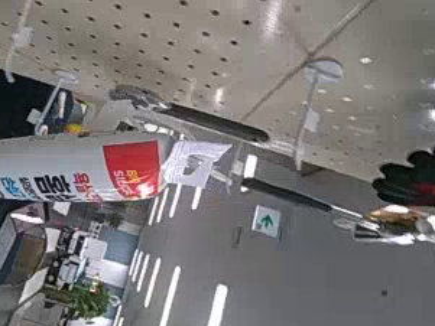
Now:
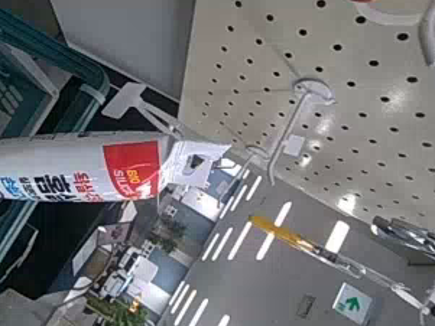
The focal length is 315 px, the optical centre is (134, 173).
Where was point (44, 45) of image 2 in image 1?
out of view
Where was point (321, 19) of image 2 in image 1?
out of view
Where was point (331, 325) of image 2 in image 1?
[257, 244]
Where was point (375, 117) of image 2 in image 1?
[101, 0]
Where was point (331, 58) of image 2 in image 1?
out of view
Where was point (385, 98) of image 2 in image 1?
out of view
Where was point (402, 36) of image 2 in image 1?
out of view
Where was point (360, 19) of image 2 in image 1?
out of view
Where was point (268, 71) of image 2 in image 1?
out of view
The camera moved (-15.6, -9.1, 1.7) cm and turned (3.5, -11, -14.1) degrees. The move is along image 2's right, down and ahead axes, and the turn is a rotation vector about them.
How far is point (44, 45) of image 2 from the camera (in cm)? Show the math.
Same point in image 1: out of view, so can't triangulate
Depth ~ 21.0 cm
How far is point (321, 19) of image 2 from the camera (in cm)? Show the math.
Same point in image 1: out of view, so can't triangulate
Depth ~ 23.4 cm
